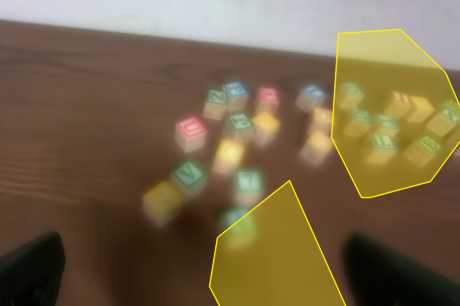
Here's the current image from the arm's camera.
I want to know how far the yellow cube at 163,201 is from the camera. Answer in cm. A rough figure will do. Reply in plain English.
The yellow cube at 163,201 appears at a camera distance of 30 cm.

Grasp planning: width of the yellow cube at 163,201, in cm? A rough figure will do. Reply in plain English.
In reality, the yellow cube at 163,201 is 4 cm wide.

